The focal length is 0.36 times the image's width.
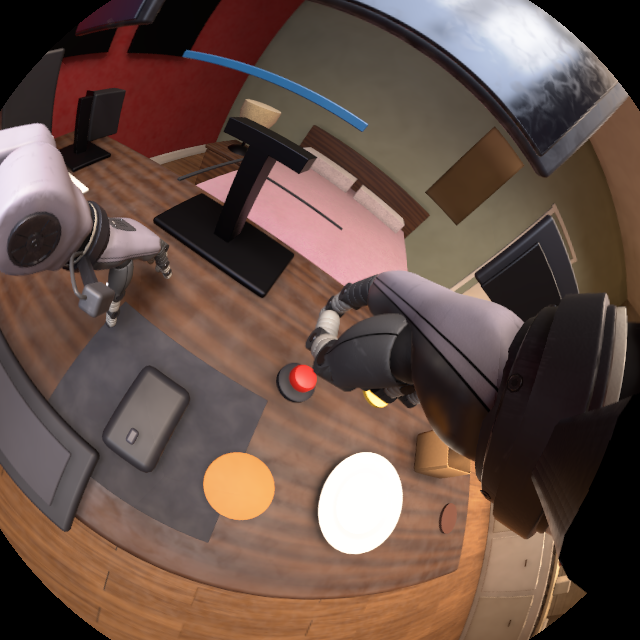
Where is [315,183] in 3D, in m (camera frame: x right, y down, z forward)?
(-0.035, -1.057, 1.571)

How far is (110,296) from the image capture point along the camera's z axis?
0.371ft

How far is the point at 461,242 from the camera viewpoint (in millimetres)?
2140

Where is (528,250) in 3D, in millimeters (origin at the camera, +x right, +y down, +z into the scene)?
(395, -132, 295)

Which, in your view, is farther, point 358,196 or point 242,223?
point 358,196

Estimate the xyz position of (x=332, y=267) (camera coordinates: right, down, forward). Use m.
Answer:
(0.059, -0.247, 1.063)

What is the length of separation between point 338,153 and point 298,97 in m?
0.77

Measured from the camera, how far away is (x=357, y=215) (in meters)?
1.65

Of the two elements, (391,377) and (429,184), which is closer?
(391,377)

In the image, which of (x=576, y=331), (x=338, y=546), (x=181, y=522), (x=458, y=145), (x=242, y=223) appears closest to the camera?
(x=576, y=331)

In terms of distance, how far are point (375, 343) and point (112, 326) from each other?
32.6 cm

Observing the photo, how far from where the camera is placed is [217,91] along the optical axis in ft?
4.16

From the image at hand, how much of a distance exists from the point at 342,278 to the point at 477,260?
84.40 inches

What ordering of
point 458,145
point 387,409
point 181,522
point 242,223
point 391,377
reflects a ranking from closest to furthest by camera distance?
point 391,377 → point 181,522 → point 242,223 → point 387,409 → point 458,145

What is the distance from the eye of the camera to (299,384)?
1.101ft

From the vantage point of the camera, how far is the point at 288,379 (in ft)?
1.18

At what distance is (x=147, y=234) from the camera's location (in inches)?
7.86

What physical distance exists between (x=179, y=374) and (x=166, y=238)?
0.28m

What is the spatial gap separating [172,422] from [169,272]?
8.39 inches

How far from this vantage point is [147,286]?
30.6cm

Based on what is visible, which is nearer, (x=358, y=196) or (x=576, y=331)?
(x=576, y=331)

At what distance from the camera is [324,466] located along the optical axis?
324mm

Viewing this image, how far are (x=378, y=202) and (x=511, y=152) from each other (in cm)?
159.3
